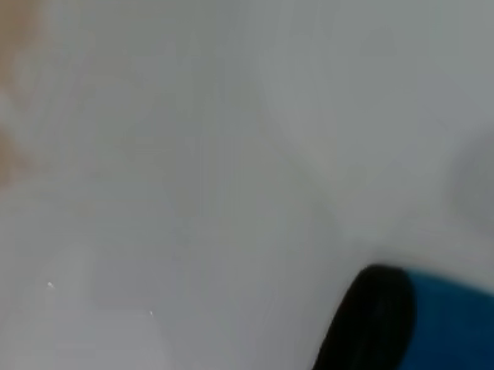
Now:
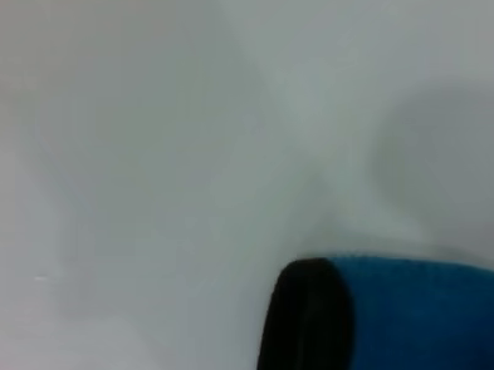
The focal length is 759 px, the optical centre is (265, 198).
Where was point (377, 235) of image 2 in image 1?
[427, 266]
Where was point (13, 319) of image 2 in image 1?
[116, 364]
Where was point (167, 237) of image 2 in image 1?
[241, 284]
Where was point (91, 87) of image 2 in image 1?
[166, 160]
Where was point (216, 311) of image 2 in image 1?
[289, 346]
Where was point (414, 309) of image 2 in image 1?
[466, 331]
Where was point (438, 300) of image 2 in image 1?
[487, 321]
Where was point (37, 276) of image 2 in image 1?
[133, 326]
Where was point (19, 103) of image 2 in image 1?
[108, 180]
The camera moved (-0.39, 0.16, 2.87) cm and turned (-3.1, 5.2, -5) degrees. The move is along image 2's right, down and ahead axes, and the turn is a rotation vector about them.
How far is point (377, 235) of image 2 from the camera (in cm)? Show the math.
In image 1: (427, 266)
Lens distortion: small
With the camera's turn undone = (427, 266) rotated by (3.1, -5.2, 5) degrees = (351, 235)
Shift in x = 351 − 377 = -26 px
Pixels from centre = 351 − 265 = 86 px
Depth = (focal length × move right − pixels from centre × move ahead) ÷ shift = (759 × (-0.39) − 86 × 2.87) ÷ (-26) = (-296.01 − 246.82) ÷ (-26) = -542.83 ÷ (-26) = 20.9 cm
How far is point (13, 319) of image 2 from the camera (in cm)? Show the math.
In image 1: (116, 364)
Lens distortion: small
With the camera's turn undone = (116, 364) rotated by (3.1, -5.2, 5) degrees = (32, 308)
Shift in x = 32 − 13 = 19 px
Pixels from centre = 32 − 265 = -233 px
Depth = (focal length × move right − pixels from centre × move ahead) ÷ shift = (759 × (-0.39) − (-233) × 2.87) ÷ 19 = (-296.01 − (-668.71)) ÷ 19 = 372.7 ÷ 19 = 19.6 cm
